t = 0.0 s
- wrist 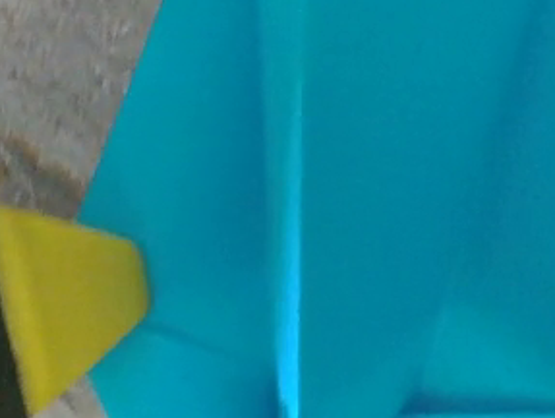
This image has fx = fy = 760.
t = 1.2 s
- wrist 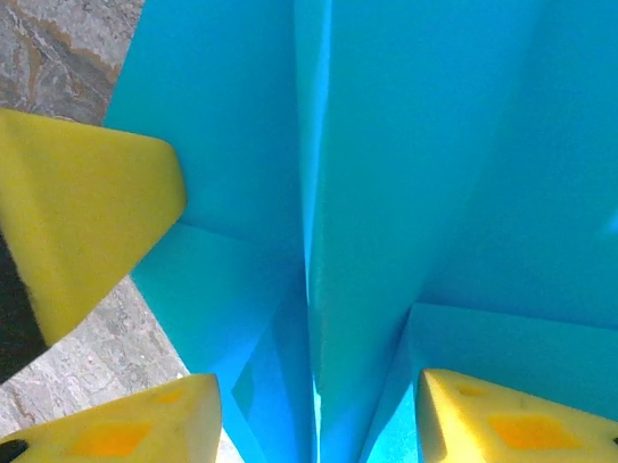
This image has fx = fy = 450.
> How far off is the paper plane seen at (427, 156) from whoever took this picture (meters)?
roughly 0.077 m
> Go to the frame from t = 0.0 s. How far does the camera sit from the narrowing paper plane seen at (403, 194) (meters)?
roughly 0.146 m
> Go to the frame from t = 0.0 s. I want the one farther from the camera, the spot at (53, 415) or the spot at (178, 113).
the spot at (53, 415)
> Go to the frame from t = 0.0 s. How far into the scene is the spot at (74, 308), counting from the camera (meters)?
roughly 0.132 m
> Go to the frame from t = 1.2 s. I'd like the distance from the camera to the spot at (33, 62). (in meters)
roughly 0.138 m
